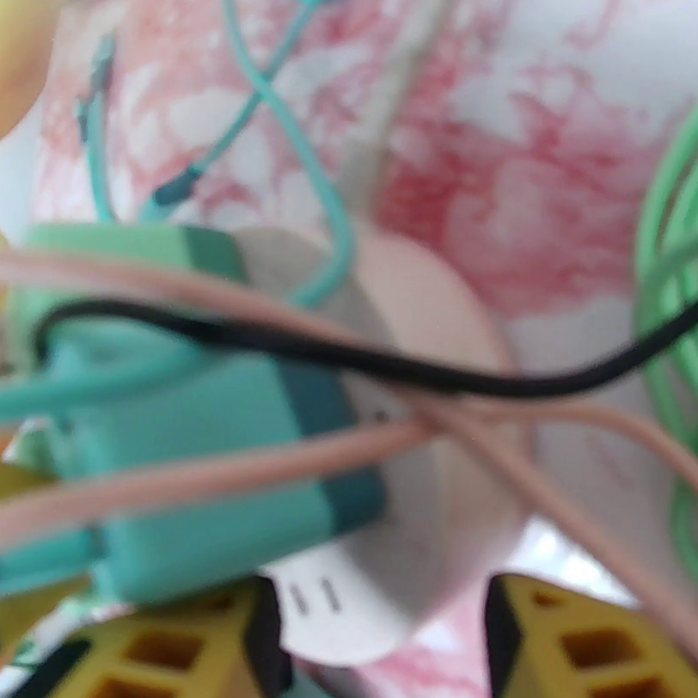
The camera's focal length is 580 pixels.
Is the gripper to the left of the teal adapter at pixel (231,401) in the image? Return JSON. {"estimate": false}
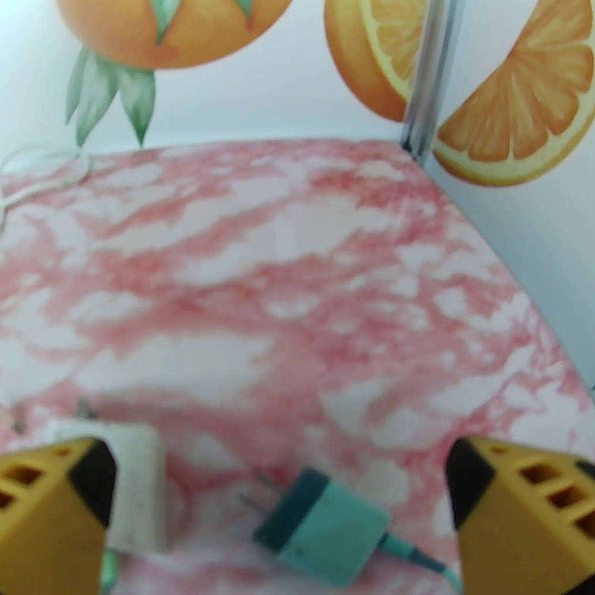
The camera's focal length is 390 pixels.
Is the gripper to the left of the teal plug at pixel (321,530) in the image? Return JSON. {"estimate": true}
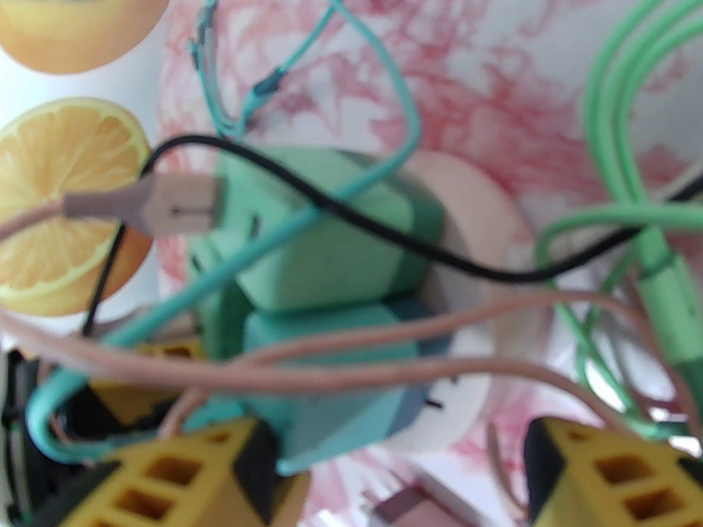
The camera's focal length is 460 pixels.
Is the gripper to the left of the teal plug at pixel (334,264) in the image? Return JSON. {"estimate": false}
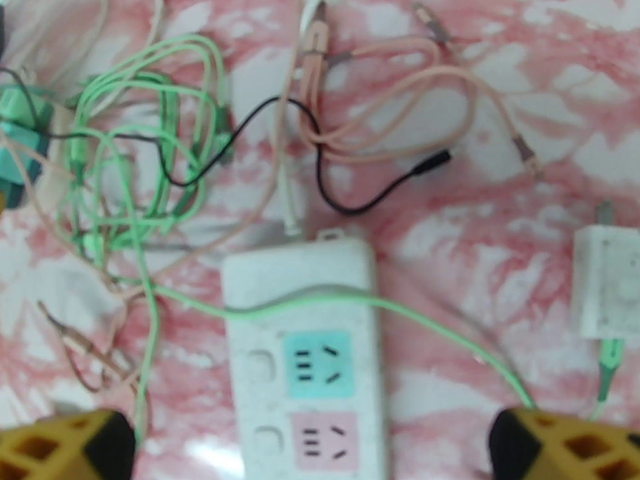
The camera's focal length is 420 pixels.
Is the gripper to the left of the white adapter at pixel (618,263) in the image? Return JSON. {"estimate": true}
